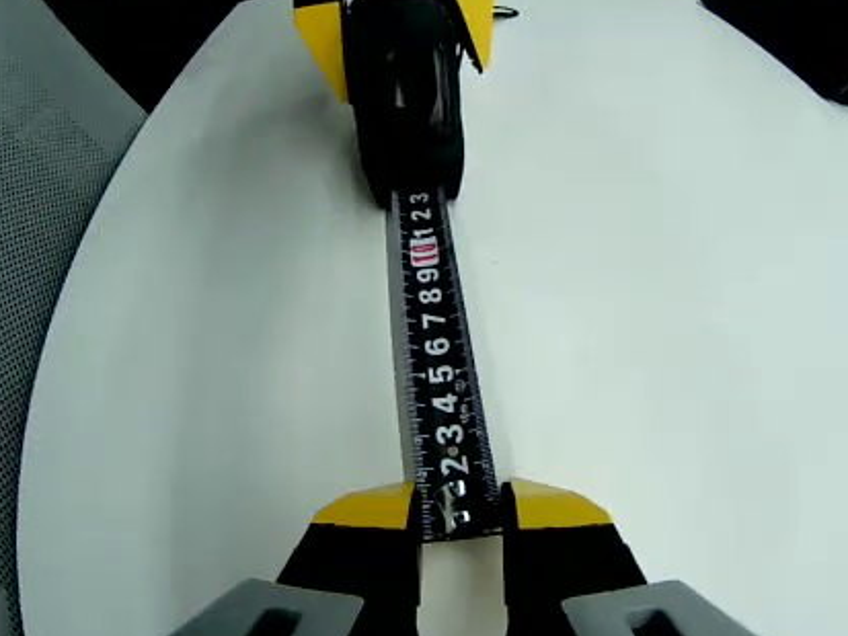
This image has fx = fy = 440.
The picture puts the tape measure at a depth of 12.1 cm.
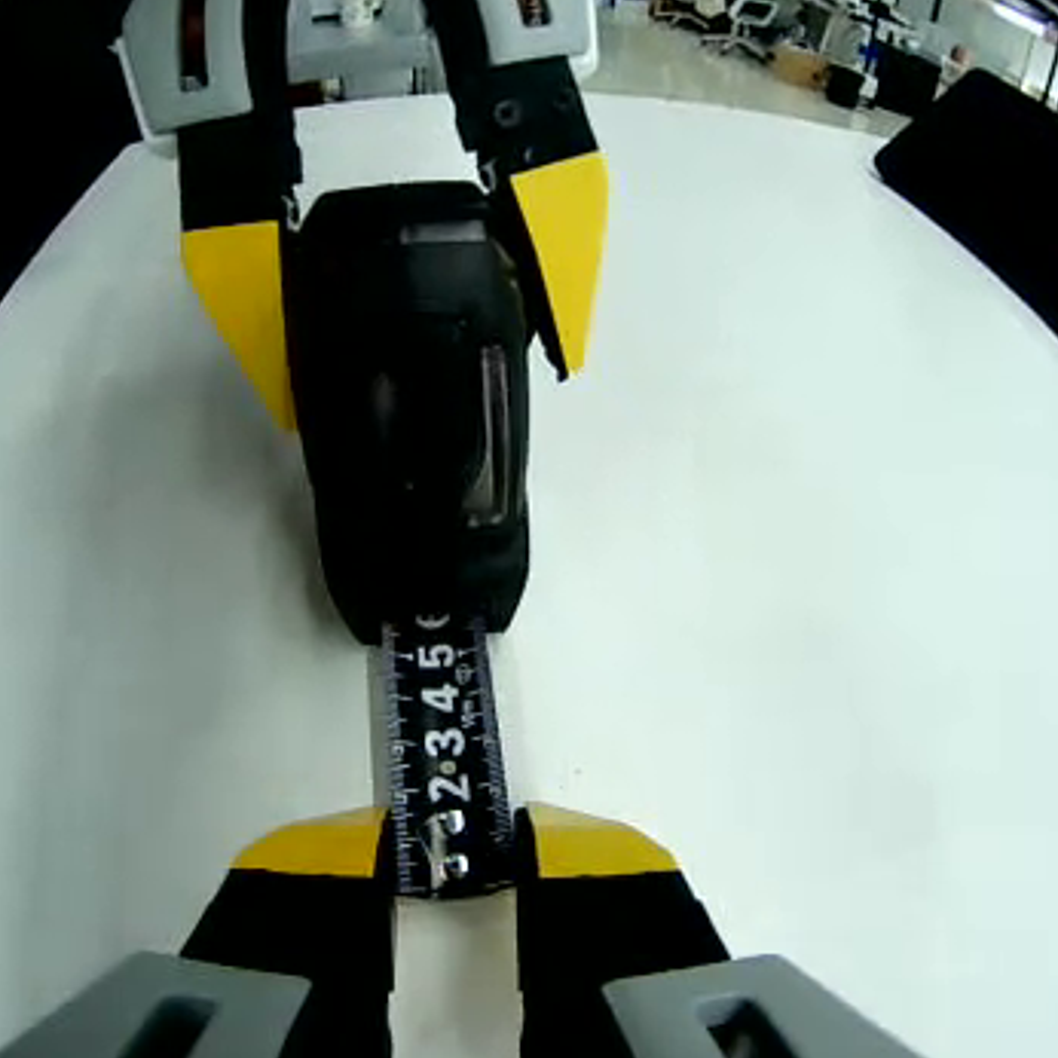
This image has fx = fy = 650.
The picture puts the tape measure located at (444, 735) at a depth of 12.3 cm.
